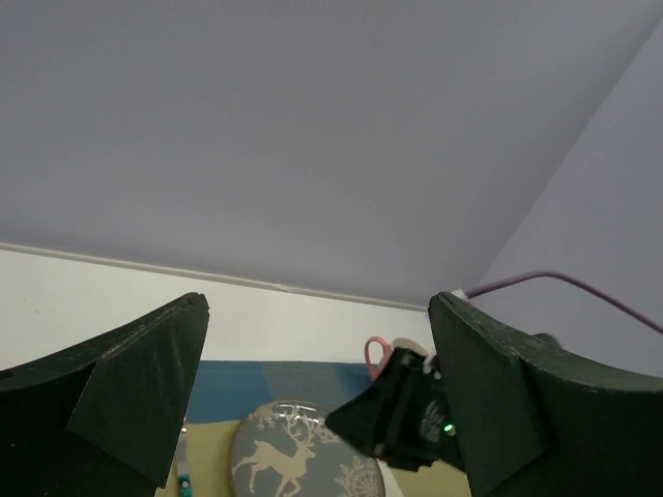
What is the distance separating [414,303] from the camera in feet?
3.58

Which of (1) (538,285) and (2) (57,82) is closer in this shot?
(2) (57,82)

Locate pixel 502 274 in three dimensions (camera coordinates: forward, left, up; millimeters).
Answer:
(1065, -444, -54)

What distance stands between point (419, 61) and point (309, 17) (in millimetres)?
214

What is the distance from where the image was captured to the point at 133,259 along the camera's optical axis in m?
0.76

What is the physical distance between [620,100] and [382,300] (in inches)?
27.19

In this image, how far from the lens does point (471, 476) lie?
0.11m

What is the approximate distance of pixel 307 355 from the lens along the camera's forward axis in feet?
2.38

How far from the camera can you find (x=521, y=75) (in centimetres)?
79.9

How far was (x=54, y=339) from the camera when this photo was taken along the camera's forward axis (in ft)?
1.77

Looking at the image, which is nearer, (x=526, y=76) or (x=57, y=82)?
(x=57, y=82)

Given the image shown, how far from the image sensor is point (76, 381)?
0.248 ft

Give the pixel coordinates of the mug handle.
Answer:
[374, 357]

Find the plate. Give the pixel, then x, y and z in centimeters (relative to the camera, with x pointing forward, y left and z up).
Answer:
(300, 456), at (53.7, 4.5, -26.9)

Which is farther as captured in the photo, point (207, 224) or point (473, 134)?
point (473, 134)

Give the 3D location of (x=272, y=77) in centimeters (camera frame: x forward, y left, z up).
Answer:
(65.6, 10.0, 28.8)

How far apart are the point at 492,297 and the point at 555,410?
3.577 ft

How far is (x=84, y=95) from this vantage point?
58.7cm

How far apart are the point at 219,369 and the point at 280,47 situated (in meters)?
0.51
